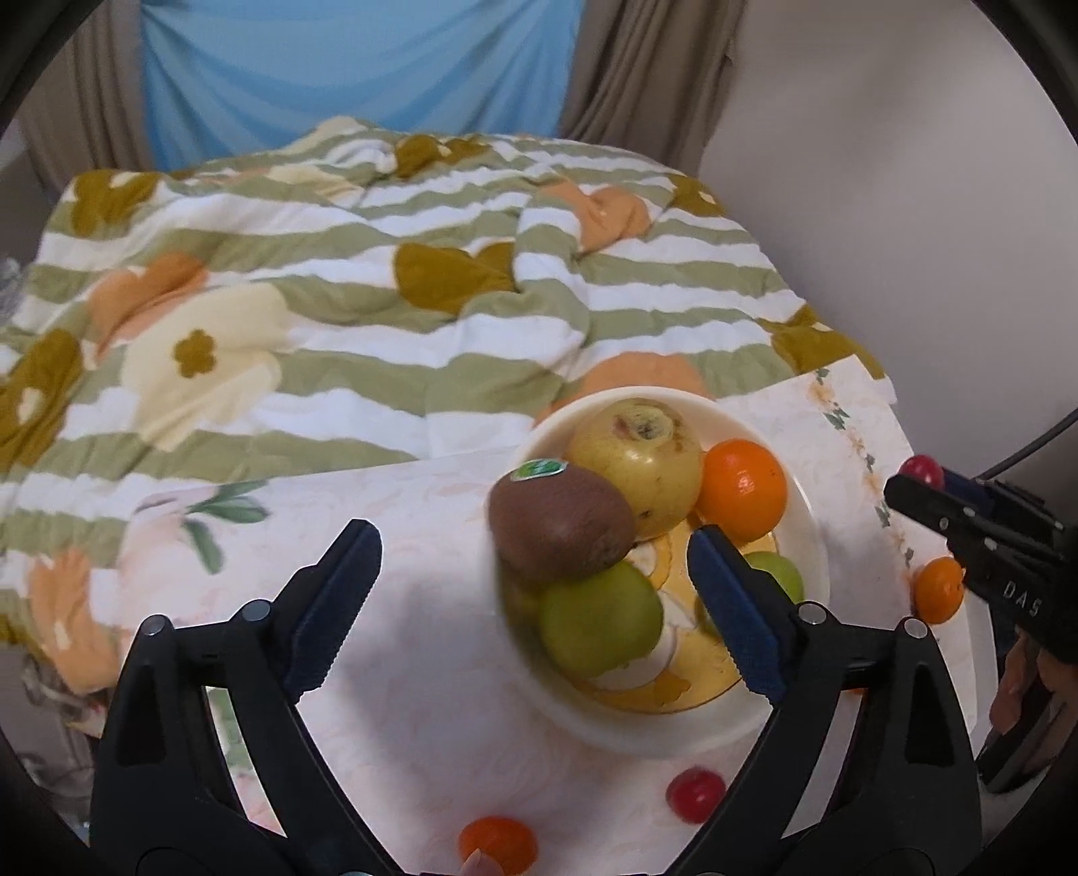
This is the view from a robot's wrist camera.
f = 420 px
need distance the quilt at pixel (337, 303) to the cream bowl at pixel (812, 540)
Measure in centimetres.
56.4cm

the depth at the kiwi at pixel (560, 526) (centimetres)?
13.4cm

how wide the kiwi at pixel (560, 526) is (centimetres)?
5.1cm

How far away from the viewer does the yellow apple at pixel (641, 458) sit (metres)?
0.174m

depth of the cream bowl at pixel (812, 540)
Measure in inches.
8.0in

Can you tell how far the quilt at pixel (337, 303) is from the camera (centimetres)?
49.2cm

